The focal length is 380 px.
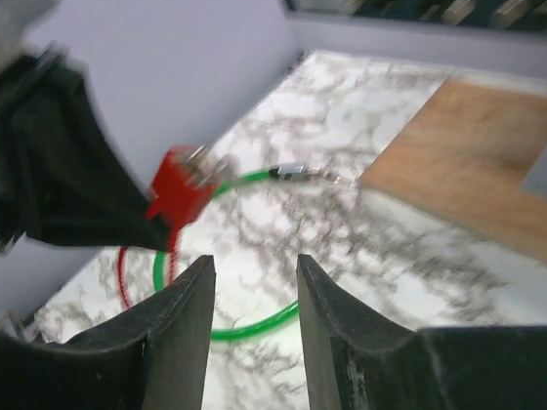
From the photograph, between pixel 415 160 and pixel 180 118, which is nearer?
pixel 415 160

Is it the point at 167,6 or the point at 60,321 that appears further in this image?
the point at 167,6

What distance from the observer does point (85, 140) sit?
0.670ft

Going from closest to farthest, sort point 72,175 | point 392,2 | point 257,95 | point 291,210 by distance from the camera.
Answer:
1. point 72,175
2. point 392,2
3. point 291,210
4. point 257,95

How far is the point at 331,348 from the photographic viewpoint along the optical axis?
64 millimetres

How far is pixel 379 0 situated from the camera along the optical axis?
0.752 ft

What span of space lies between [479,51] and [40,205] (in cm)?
58.9

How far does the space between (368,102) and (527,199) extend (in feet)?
0.962

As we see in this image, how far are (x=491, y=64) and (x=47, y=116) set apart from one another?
0.586 m

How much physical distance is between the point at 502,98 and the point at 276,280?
383mm

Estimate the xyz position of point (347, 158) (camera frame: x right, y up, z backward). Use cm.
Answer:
(10.7, 6.7, -56.3)

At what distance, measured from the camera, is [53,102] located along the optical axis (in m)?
0.179

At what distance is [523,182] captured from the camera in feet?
1.381

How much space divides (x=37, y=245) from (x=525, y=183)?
2.293ft

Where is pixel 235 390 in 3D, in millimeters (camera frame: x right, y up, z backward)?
(-41, -200, -406)

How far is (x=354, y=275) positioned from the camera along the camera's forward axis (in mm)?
441

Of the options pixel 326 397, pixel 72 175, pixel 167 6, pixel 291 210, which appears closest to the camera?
pixel 326 397

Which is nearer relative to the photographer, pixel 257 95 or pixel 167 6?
pixel 167 6

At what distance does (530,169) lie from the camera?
1.398 feet

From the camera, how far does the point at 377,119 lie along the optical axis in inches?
23.31

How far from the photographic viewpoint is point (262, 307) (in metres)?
0.458

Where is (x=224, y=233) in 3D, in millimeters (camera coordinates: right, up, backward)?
(-72, -42, -558)

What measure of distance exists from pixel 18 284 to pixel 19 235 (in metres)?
0.499
